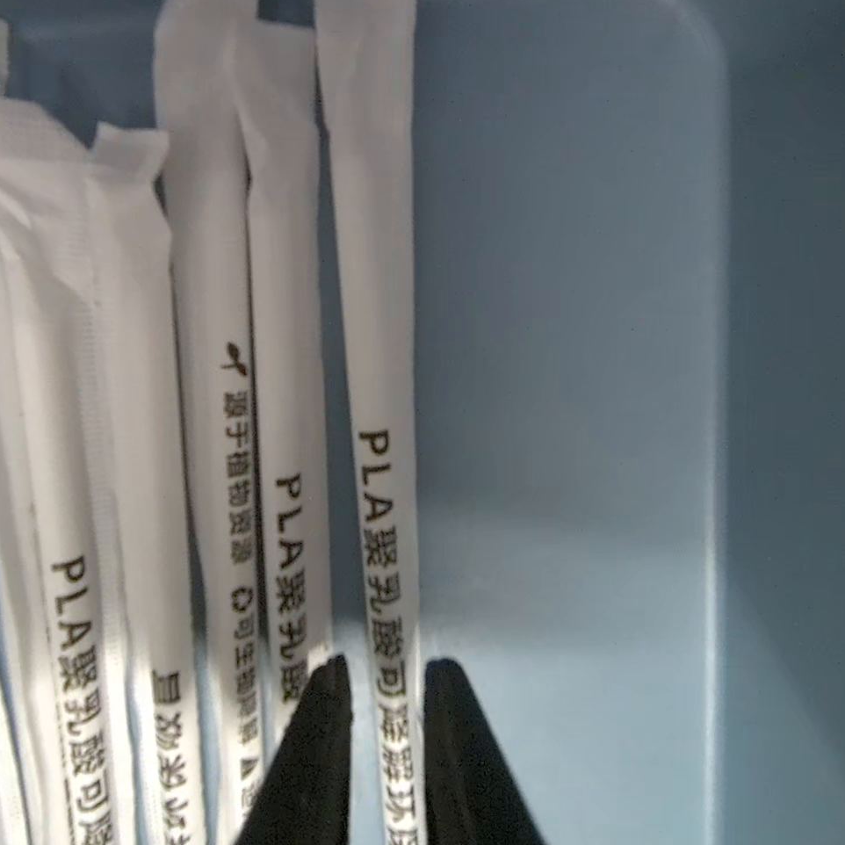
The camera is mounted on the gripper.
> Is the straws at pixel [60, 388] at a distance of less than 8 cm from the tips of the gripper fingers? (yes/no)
Yes
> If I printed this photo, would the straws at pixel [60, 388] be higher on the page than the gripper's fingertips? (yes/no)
Yes
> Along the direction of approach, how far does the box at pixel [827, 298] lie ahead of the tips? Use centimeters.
1.4
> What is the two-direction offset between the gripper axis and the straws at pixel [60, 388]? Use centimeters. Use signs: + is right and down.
[-4.9, -4.2]
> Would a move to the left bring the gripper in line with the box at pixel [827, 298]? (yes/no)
No
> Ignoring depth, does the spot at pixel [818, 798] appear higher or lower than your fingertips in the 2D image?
Lower
